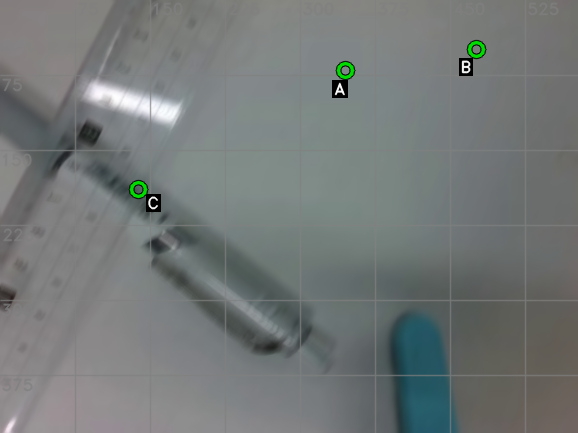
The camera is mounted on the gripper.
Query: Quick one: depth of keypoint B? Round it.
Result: Depth: 20 cm.
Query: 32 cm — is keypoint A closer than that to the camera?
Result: Yes.
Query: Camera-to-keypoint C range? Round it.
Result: Close to 18 cm.
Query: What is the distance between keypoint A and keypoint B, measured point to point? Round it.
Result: Roughly 4 cm.
